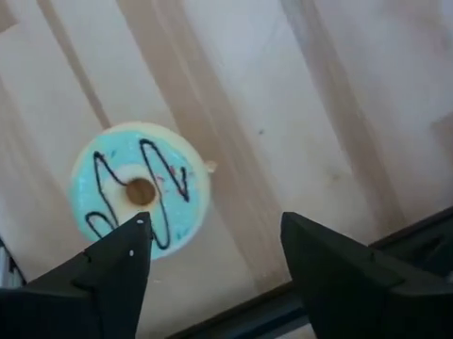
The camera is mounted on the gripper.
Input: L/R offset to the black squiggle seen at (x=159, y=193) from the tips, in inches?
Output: left by 1.0 inches
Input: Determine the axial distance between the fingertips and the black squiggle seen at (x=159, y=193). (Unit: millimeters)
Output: 61 millimeters
